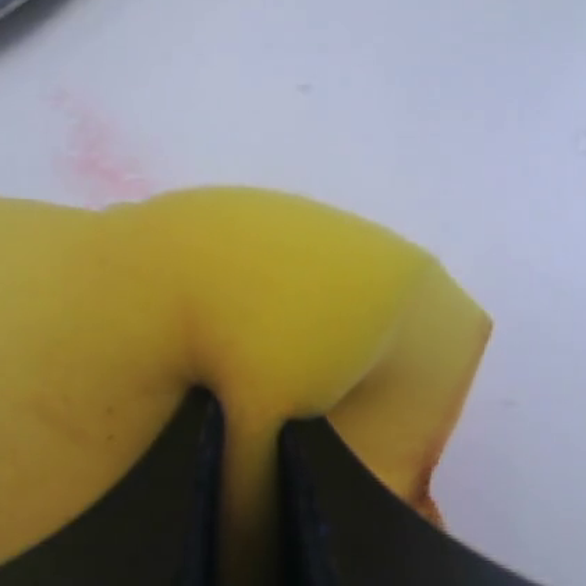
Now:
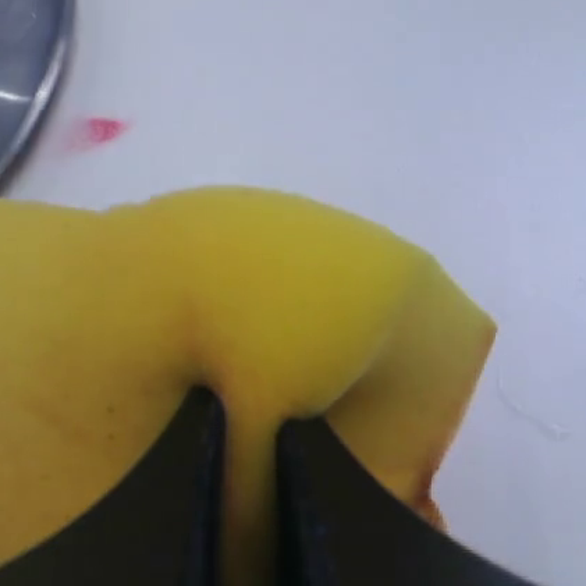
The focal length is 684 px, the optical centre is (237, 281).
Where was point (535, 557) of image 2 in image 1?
out of view
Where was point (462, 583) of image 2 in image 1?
on the gripper
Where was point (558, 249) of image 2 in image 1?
out of view
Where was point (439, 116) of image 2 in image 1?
out of view
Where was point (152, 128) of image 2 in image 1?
out of view
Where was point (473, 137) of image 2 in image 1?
out of view
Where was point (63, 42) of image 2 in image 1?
out of view
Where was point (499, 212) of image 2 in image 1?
out of view
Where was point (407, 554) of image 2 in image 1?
on the gripper
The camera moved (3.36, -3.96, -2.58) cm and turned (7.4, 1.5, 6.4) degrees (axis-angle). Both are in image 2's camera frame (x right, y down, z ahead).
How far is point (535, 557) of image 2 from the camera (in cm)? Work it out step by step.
Match in image 1: out of view, so can't triangulate
Estimated depth ≈ 18.2 cm
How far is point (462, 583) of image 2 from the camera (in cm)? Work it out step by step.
Match in image 1: it moves with the camera, so can't triangulate
Estimated depth ≈ 6.0 cm
